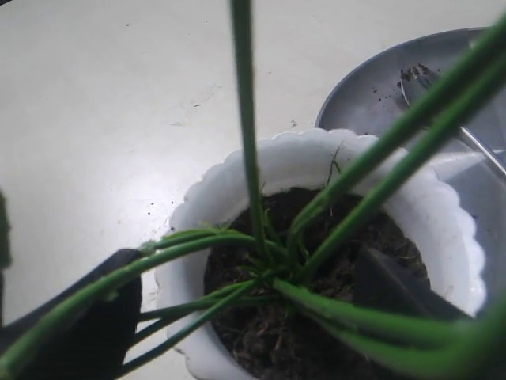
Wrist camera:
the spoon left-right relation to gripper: Right.
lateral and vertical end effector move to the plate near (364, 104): 8.3 cm right, 2.1 cm up.
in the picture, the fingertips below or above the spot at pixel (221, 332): Above.
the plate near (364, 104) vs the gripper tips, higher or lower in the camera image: Higher.
